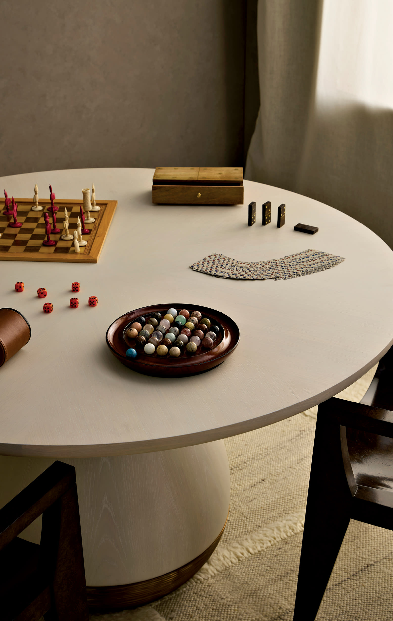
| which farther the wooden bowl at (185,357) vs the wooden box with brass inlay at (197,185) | The wooden box with brass inlay. |
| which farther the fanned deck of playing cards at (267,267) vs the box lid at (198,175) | The box lid. |
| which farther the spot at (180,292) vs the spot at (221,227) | The spot at (221,227). |
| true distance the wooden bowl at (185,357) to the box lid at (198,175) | 3.1 feet. |
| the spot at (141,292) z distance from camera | 6.4 feet. |
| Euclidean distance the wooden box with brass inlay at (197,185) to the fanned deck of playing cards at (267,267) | 1.7 feet. |
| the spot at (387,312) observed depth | 6.1 feet. |
